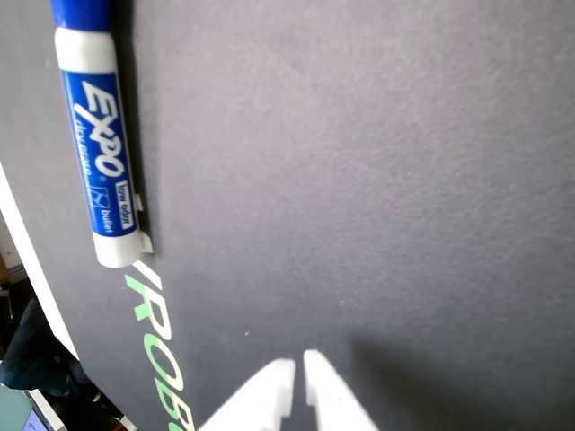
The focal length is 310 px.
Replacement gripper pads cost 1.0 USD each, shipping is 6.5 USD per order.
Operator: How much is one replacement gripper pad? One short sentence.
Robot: One replacement gripper pad costs 1.0 USD.
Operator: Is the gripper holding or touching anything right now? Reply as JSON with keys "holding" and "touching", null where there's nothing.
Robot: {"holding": null, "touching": null}
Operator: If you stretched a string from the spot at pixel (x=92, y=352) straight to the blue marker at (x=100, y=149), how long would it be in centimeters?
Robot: 27.3
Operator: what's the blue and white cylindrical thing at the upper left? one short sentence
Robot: It's an Expo dry erase marker.
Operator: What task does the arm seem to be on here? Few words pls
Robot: Probably picking up a marker
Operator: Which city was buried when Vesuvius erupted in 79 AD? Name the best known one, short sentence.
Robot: Pompeii was buried by the eruption of Vesuvius in 79 AD.
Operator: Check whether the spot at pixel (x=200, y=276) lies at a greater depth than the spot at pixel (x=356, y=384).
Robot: Yes
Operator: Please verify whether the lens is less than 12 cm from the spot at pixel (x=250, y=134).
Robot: Yes
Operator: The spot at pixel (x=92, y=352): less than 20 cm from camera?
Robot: No
